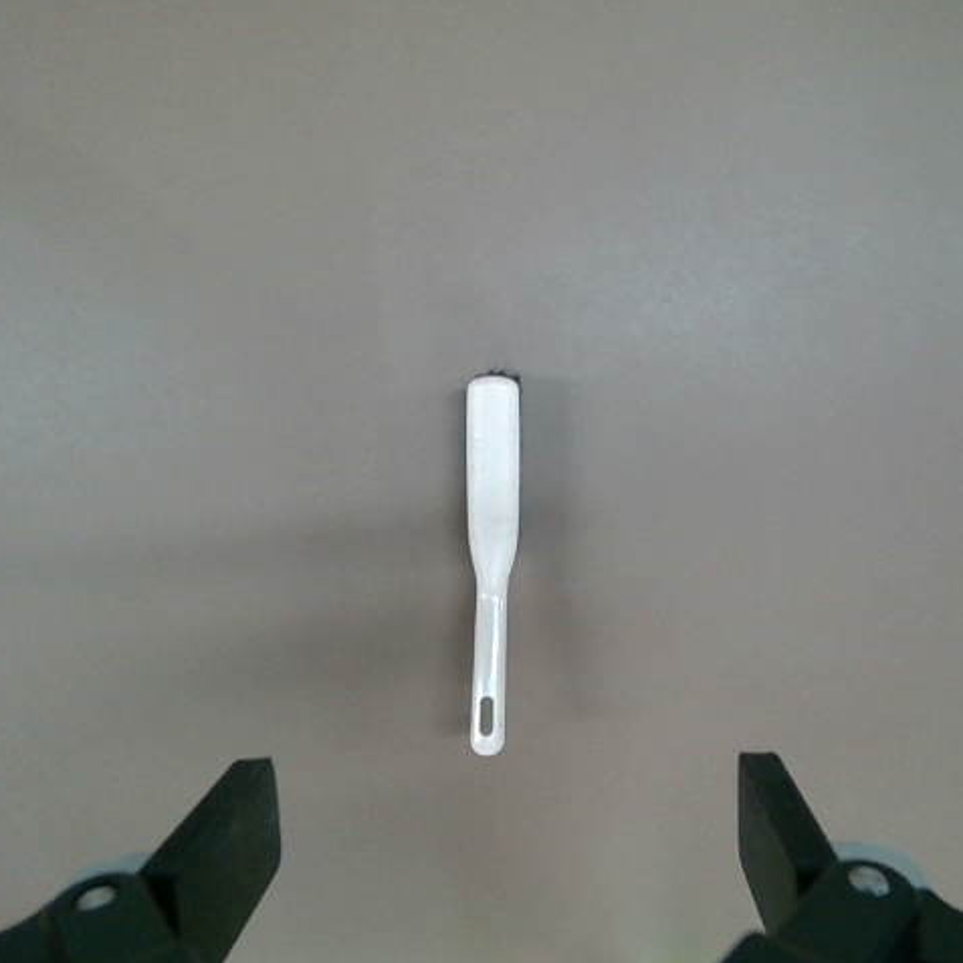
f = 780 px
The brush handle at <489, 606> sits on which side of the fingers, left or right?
Left.
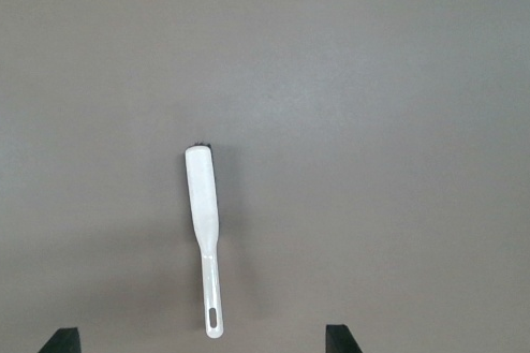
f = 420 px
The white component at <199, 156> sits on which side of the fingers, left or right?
Left.
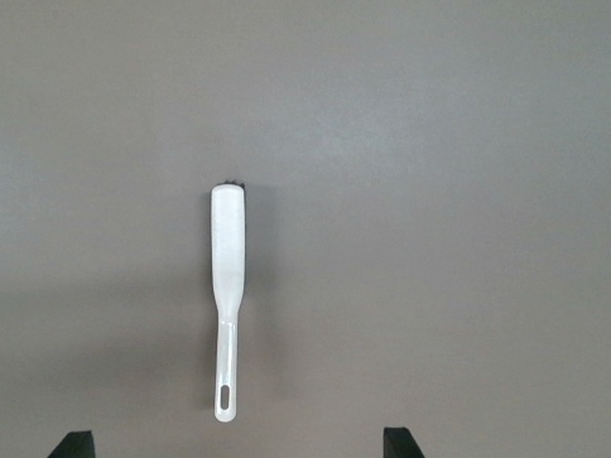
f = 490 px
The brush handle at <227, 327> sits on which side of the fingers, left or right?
Left.
